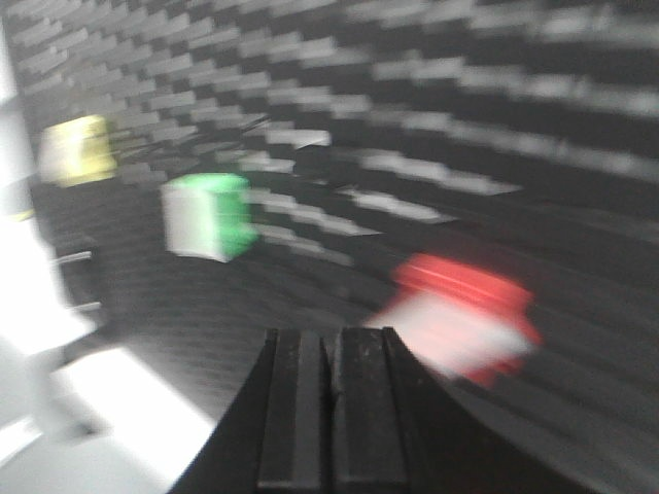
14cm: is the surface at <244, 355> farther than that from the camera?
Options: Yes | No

Yes

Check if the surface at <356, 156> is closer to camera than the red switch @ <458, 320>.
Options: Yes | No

No

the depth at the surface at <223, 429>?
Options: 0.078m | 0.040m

0.078m

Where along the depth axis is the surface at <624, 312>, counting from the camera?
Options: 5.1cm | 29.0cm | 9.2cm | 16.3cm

16.3cm

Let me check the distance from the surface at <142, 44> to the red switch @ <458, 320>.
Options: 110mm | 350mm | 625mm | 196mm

196mm

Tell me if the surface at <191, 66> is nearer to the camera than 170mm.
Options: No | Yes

No

